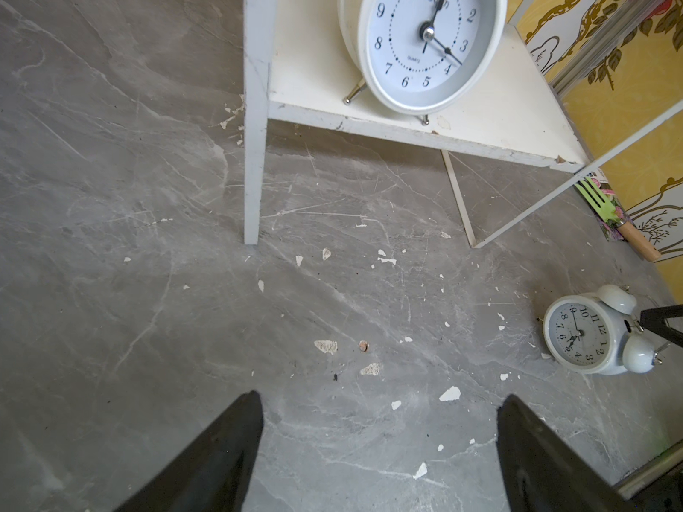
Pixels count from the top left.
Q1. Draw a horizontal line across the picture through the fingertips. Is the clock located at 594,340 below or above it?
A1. above

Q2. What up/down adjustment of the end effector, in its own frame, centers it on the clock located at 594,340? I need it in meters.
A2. 0.137 down

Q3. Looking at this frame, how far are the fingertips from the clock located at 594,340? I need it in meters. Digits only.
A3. 0.326

